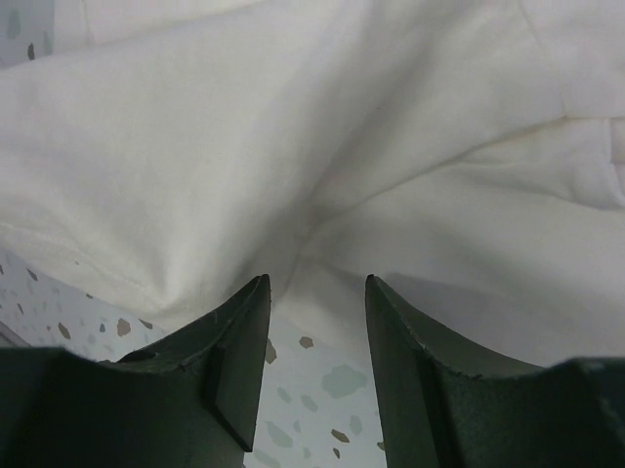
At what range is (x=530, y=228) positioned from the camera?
0.412ft

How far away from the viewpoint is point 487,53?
0.12 m

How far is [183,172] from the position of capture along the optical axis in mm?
172

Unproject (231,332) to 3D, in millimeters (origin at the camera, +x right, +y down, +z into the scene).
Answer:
(-21, 22, 90)

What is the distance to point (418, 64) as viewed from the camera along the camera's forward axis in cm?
12.7

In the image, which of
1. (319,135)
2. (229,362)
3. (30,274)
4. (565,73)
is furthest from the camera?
(30,274)

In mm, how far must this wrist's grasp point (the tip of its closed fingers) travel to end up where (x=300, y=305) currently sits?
42

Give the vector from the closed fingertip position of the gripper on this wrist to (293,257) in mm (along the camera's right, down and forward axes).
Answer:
(-11, -10, 28)

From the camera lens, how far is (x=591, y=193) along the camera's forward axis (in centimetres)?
10.7

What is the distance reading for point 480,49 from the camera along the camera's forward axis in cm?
11.9

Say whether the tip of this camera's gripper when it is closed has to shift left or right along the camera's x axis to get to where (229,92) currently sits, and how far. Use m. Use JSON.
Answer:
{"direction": "left", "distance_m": 0.035}

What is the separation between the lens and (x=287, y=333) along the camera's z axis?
0.651ft

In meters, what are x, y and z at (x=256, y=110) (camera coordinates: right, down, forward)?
(-0.025, -0.050, 0.147)

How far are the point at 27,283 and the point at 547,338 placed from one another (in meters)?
0.42

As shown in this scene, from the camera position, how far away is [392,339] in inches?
3.84

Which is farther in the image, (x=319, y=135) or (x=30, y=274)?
(x=30, y=274)

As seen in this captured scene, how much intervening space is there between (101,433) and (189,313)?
134 millimetres

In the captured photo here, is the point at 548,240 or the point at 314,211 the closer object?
the point at 548,240

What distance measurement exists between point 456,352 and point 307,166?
92mm

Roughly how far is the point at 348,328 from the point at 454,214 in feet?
0.24

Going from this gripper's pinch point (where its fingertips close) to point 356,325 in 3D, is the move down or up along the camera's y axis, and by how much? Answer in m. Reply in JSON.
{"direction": "down", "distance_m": 0.021}

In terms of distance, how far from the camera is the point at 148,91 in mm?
171

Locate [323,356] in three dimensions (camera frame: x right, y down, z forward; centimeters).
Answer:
(0.2, 5.8, 19.0)

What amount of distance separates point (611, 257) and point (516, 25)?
7.6cm

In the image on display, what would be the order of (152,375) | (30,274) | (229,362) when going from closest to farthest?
(152,375), (229,362), (30,274)

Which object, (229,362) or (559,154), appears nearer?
(229,362)
